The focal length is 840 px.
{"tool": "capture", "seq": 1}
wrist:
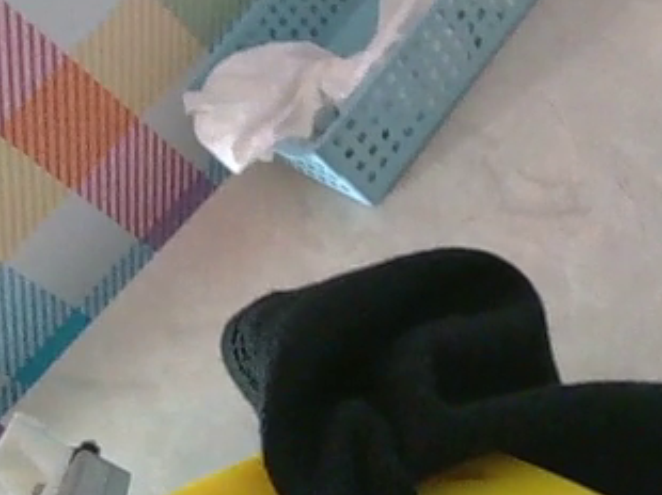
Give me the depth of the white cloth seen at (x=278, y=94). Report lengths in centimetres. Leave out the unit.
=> 60.4
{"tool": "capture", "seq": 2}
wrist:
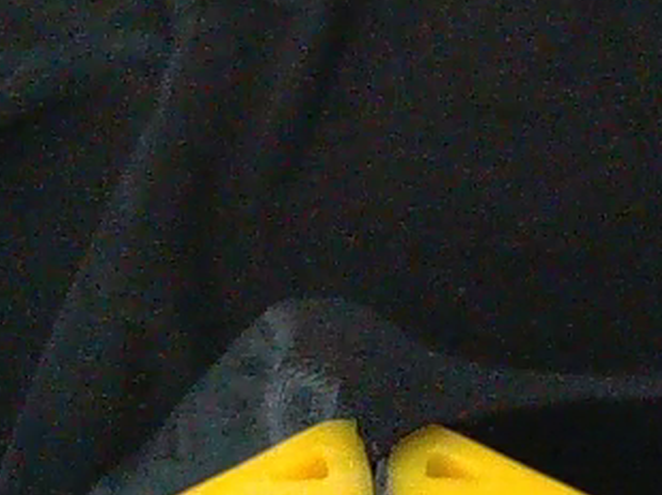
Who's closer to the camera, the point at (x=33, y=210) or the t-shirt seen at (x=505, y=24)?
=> t-shirt seen at (x=505, y=24)
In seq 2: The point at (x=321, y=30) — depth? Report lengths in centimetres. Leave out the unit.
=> 28.0
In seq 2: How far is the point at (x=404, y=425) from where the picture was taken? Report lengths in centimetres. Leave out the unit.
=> 9.0
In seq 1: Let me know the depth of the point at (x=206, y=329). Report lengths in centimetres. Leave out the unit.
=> 66.5
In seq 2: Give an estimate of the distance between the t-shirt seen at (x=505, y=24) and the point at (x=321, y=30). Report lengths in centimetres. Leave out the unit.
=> 6.4
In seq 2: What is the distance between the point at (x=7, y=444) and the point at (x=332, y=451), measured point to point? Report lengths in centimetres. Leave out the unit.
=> 27.5
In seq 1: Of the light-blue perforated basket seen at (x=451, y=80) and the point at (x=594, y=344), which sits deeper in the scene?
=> light-blue perforated basket seen at (x=451, y=80)
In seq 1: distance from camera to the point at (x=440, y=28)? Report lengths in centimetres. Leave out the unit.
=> 59.1
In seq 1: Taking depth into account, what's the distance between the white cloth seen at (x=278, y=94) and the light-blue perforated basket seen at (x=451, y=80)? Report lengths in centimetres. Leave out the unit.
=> 13.0
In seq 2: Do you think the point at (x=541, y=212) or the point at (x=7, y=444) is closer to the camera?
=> point at (x=541, y=212)
